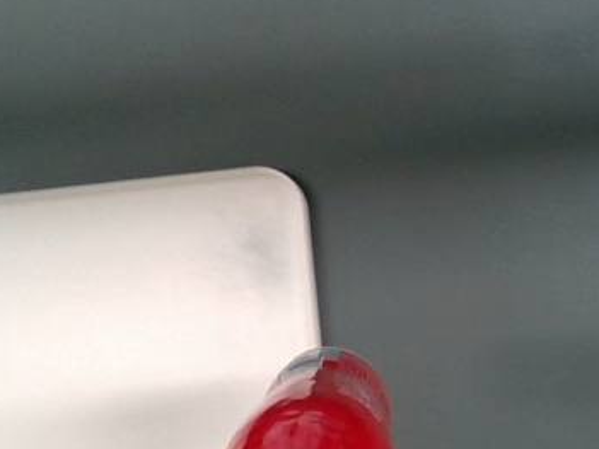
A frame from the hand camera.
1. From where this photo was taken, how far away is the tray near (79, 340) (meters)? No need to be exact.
0.54
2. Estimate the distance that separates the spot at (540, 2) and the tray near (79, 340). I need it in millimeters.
453
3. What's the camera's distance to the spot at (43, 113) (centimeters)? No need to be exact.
55
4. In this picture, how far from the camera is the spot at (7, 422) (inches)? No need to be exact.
22
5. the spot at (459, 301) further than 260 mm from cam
yes
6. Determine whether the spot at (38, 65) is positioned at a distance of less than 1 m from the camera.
yes
